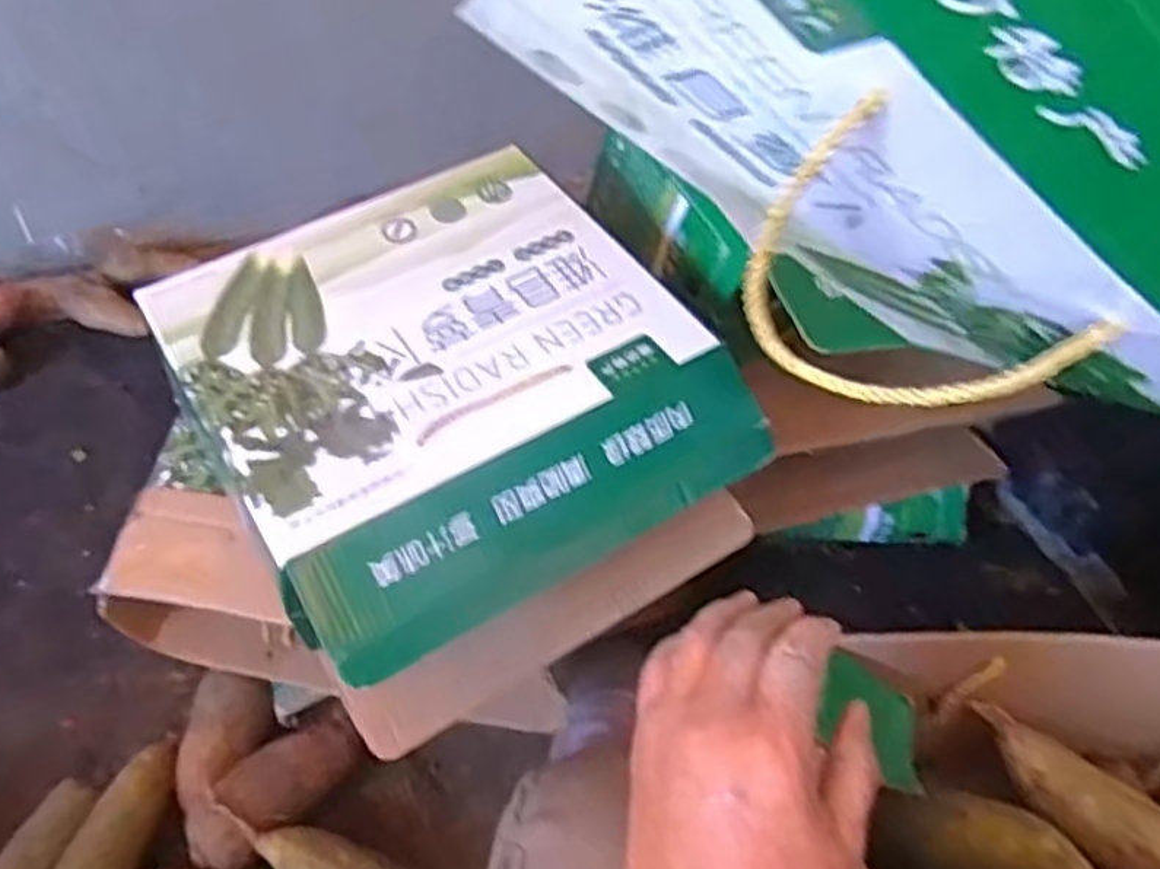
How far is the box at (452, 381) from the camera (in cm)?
67.1
